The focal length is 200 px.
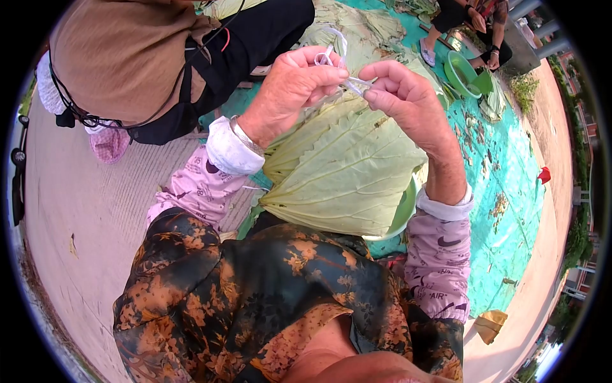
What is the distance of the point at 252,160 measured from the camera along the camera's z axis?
21.9cm

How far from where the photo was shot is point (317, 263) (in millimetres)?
245

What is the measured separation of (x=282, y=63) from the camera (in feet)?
0.558

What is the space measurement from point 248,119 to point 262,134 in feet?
0.079

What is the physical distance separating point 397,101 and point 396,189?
24.3cm

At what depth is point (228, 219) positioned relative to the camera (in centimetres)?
74.4

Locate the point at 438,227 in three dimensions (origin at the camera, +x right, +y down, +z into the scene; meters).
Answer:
(0.176, 0.049, 0.215)

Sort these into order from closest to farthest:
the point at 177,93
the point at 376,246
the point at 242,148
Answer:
the point at 242,148 < the point at 177,93 < the point at 376,246

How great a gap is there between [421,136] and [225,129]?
208 mm

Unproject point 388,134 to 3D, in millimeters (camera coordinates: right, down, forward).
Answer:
(138, -94, 302)

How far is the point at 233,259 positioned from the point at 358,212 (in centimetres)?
25.6

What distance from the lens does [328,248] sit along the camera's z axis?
0.257 metres

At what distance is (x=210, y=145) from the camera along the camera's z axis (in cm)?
20.1

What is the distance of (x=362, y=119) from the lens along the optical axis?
304 mm

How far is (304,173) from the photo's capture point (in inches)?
12.76

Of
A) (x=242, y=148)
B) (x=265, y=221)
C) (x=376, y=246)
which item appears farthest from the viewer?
(x=376, y=246)

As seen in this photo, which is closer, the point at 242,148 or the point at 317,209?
the point at 242,148

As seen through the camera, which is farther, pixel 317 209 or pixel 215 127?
pixel 317 209

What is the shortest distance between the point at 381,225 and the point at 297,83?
0.347 meters

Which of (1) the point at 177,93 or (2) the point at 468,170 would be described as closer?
(1) the point at 177,93

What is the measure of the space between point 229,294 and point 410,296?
0.232 m

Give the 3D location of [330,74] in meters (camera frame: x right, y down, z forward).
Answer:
(0.024, -0.115, 0.169)

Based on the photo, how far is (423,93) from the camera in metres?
0.150
